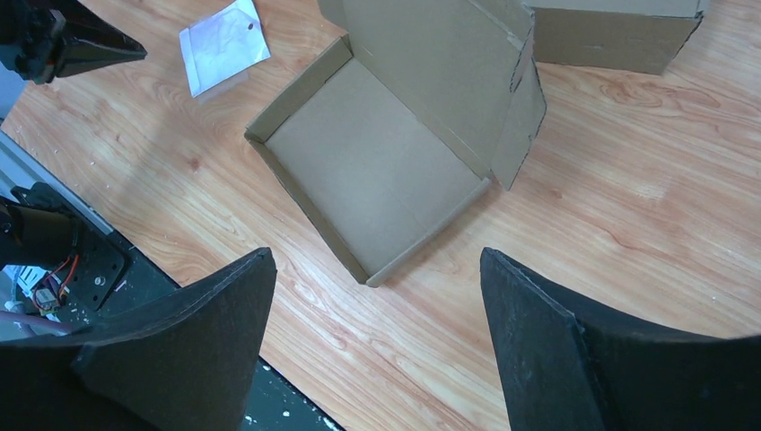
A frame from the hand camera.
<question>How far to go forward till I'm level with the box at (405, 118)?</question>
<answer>~22.1 cm</answer>
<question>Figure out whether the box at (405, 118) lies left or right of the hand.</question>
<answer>right</answer>
